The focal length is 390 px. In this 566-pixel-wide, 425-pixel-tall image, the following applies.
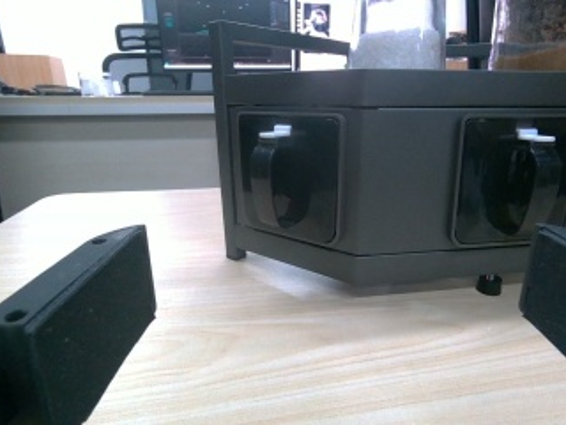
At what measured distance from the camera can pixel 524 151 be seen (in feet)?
0.508

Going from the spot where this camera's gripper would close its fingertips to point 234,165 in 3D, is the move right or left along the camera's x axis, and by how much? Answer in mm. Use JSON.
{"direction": "left", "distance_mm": 38}

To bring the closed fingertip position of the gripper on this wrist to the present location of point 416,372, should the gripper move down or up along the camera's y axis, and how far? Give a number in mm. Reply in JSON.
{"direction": "down", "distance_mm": 45}

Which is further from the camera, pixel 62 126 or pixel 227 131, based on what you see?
pixel 62 126

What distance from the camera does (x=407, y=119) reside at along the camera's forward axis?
14.7 centimetres

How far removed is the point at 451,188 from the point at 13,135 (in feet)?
5.678

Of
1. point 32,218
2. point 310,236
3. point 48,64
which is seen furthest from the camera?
point 48,64

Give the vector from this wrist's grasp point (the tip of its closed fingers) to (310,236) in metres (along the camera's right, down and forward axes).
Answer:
(-0.002, 0.003, 0.057)

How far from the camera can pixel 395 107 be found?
5.74 inches

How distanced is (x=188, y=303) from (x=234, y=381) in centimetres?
5.8

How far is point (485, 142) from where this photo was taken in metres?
0.157

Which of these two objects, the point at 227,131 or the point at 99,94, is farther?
the point at 99,94

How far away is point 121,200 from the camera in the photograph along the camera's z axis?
36.7 cm

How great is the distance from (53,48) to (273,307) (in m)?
4.435

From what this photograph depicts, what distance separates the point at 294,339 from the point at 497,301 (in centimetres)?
9.5

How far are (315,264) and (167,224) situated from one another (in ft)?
0.510

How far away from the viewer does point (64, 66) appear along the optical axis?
3.741 metres

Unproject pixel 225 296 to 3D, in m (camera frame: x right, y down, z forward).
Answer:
(-0.026, 0.039, 0.178)

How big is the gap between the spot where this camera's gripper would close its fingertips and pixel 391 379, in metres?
0.050

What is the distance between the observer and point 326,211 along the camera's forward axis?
0.527 feet

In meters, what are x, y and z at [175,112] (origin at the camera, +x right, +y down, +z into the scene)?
(-0.423, -0.397, 1.547)

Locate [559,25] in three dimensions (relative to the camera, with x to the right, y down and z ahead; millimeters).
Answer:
(140, -94, 187)

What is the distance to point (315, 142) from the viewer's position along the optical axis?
6.16 inches

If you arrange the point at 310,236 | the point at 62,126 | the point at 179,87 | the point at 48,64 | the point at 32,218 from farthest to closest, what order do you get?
the point at 48,64 → the point at 179,87 → the point at 62,126 → the point at 32,218 → the point at 310,236

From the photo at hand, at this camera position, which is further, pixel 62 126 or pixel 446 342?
pixel 62 126

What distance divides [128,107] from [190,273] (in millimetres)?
1475

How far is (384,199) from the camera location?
0.505 ft
